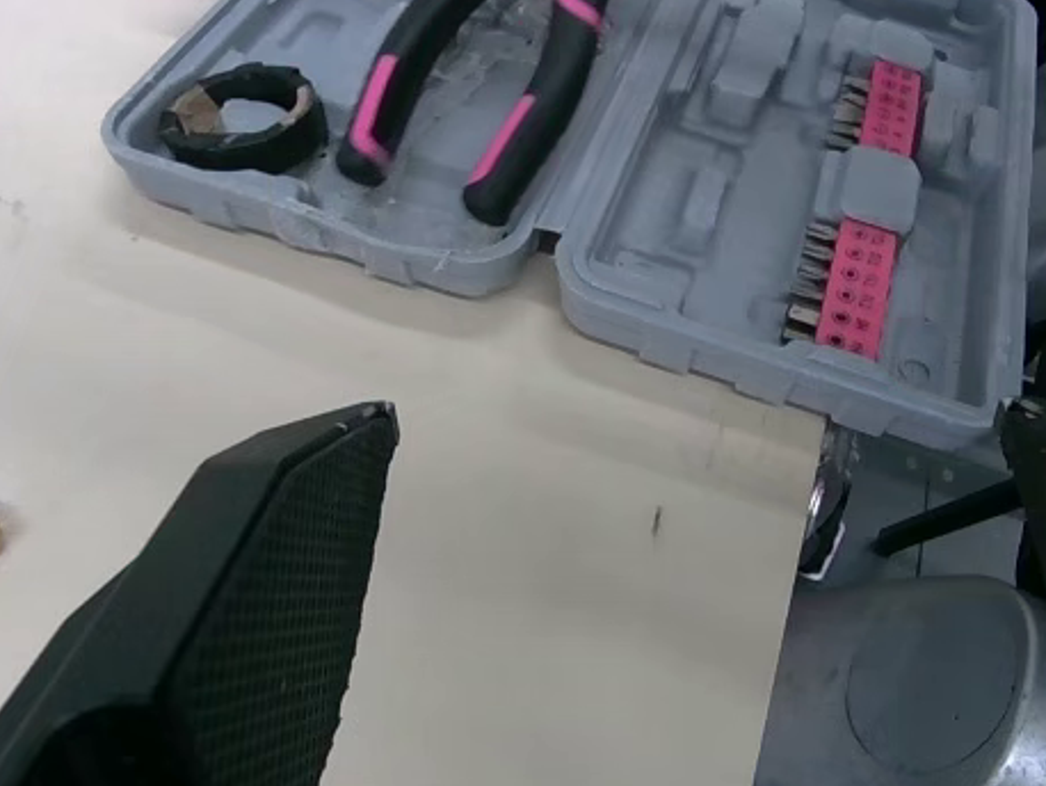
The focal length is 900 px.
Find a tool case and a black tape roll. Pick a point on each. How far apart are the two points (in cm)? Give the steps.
Tool case: pixel (690, 172), depth ~ 26.1 cm
Black tape roll: pixel (192, 135), depth ~ 23.6 cm
Gap in the image plane ~ 13.4 cm
Depth gap = 26.1 - 23.6 = 2.5 cm
Total distance = sqrt(gap in the image plane**2 + depth gap**2) = sqrt(13.4**2 + 2.5**2) = 13.6 cm
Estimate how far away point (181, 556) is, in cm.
6.5
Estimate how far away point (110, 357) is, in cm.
21.9
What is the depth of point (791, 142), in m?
0.275
